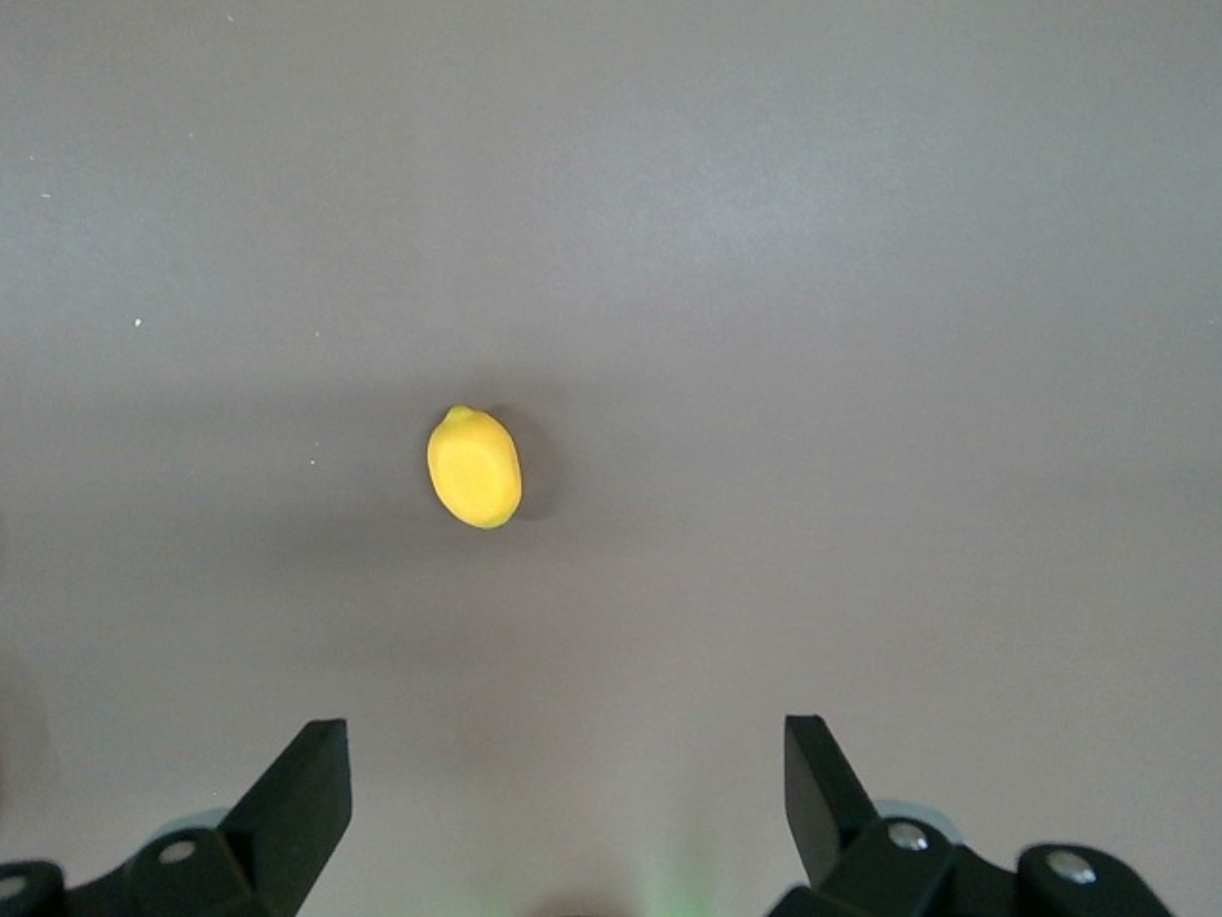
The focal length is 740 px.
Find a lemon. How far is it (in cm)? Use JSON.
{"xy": [472, 453], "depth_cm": 51.5}
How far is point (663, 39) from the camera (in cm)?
50.0
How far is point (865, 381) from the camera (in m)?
0.555
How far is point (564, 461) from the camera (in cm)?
57.0
